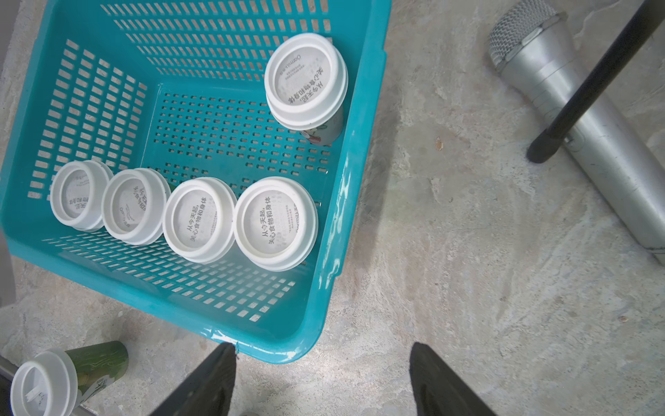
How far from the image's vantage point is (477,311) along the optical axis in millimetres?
217

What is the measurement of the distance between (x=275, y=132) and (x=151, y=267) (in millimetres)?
188

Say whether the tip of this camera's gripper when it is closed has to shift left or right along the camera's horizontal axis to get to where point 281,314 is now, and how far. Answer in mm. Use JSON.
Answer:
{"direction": "left", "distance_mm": 34}

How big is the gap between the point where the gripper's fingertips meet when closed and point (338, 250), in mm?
64

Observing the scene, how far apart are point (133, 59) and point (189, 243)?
0.258 metres

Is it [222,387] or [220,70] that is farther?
[220,70]

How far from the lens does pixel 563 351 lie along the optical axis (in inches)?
7.81

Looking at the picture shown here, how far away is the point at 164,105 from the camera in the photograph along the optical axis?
1.093ft

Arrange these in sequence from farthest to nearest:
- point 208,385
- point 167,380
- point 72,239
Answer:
point 167,380, point 72,239, point 208,385

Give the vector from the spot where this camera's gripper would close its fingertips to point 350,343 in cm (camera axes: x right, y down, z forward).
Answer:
(2.8, 7.0, 14.8)

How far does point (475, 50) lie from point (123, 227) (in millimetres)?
394

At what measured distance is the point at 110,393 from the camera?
31.3cm

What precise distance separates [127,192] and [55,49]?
0.168 m

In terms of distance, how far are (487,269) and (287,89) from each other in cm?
23.9

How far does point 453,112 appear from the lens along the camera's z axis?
0.237 m

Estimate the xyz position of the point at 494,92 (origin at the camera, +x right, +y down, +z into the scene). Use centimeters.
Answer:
(17.0, -11.7, 23.0)

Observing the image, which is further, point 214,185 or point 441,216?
point 441,216

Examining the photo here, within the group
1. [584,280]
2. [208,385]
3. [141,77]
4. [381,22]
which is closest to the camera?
[208,385]

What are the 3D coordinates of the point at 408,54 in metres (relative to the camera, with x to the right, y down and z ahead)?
(0.093, -0.167, 0.254)

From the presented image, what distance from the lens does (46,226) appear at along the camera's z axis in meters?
0.256

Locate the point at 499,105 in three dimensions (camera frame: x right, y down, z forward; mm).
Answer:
(173, -104, 227)

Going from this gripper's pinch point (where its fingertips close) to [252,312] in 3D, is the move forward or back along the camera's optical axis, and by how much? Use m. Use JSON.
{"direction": "forward", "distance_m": 0.089}

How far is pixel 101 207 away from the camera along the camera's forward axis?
0.245 metres

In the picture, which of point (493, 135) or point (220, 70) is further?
point (220, 70)

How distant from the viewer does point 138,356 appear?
12.11 inches

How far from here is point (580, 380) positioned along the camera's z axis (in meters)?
0.194

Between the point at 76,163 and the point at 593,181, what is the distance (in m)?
0.490
